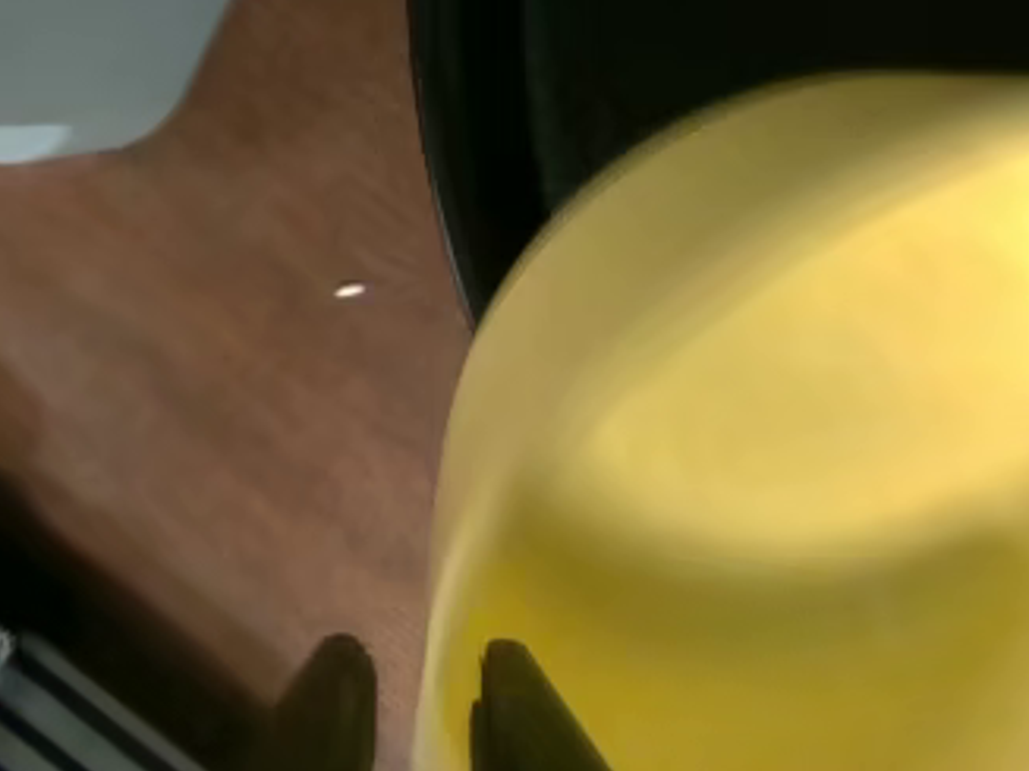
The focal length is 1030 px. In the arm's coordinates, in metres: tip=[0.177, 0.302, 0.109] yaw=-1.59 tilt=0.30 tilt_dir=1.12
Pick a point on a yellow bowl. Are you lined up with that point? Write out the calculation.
Yellow bowl: pixel (939, 473)
Spot straight below the gripper: (577, 320)
Error right in the picture ≈ 0.056 m
Error up in the picture ≈ 0.002 m
Picture right, in the arm's axes = (cos(yaw), sin(yaw)) = (cos(-1.59), sin(-1.59)) = (-0.019, -1.000)
Picture up, in the arm's axes = (-sin(yaw), cos(yaw)) = (1.000, -0.019)
Move = error right × picture right + error up × picture up = 0.056 × (-0.019, -1.000) + 0.002 × (1.000, -0.019) = (0.001, -0.056) m
Target = tip + move = (0.177, 0.302) + (0.001, -0.056) = (0.178, 0.246) m
Distance to move = √(0.001² + (-0.056)²) = 0.056 m
Lined up (within 0.02 m)? 0.056 ≥ 0.02, so no
